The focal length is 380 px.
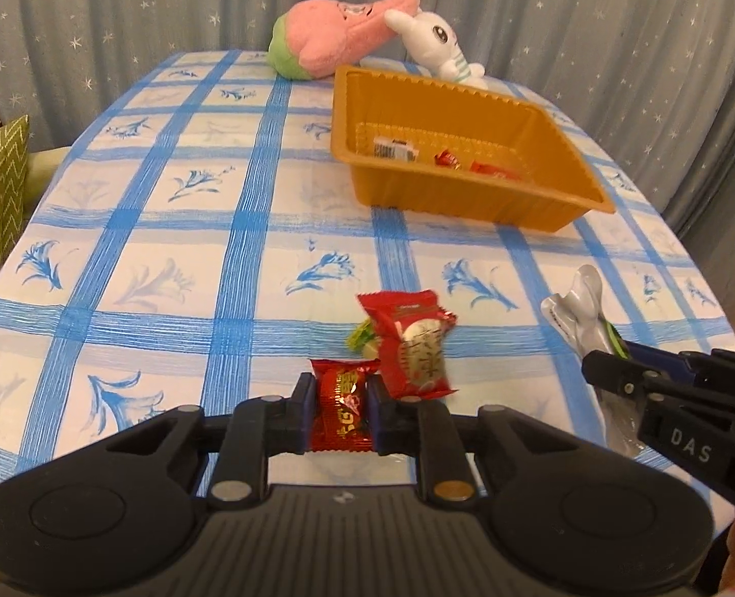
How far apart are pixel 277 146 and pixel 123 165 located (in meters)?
0.165

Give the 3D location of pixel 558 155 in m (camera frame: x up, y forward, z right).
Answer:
(0.160, 0.373, 0.220)

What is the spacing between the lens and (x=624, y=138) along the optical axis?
0.919 m

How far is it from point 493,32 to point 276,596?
884 mm

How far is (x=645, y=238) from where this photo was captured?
397 millimetres

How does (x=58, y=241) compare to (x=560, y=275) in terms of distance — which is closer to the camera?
(x=58, y=241)

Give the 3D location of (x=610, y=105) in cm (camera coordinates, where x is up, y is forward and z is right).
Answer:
(56.4, 85.4, 73.9)

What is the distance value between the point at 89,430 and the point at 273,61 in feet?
1.747

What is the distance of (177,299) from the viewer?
233mm

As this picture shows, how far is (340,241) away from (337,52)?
1.049 feet

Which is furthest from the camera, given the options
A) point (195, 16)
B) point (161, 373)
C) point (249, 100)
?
point (195, 16)

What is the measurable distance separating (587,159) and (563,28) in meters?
0.459

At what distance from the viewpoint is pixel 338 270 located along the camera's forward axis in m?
0.274

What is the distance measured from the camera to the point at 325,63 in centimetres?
43.4

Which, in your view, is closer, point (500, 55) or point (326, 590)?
point (326, 590)

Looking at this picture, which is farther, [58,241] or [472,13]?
[472,13]

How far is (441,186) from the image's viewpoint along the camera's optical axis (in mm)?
296

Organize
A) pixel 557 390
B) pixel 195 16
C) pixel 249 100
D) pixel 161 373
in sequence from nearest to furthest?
pixel 161 373 → pixel 557 390 → pixel 249 100 → pixel 195 16

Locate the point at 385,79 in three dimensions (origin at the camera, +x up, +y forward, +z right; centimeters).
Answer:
(25.1, 38.5, 2.4)

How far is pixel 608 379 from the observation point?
0.538 feet

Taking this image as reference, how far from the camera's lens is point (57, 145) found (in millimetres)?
719

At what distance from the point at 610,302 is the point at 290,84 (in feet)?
1.641

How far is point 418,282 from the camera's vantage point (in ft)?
0.921
